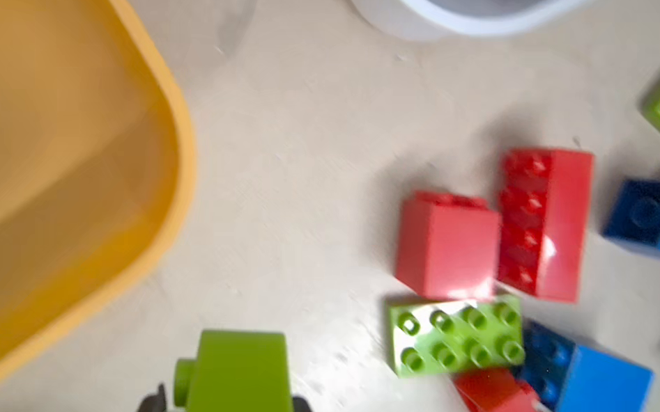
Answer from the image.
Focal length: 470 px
9.7 cm: is the point at x=140, y=294 farther than that from the camera? Yes.
The point at x=504, y=337 further away than the point at x=81, y=31? Yes.
Measure the point at x=654, y=351 to the point at x=355, y=29, straight line. 22.2 cm or so.
Let me know the depth of the point at x=355, y=29. I'd estimate 23.6 cm.
How far is the point at x=506, y=301 from me, looking through this camera? That's 25.8 cm.
Would you say the point at x=654, y=351 lies more than 20 cm from where the camera is? Yes.
How far away does the point at x=64, y=53 sit from the point where this was shot? It's 20.0 cm away.
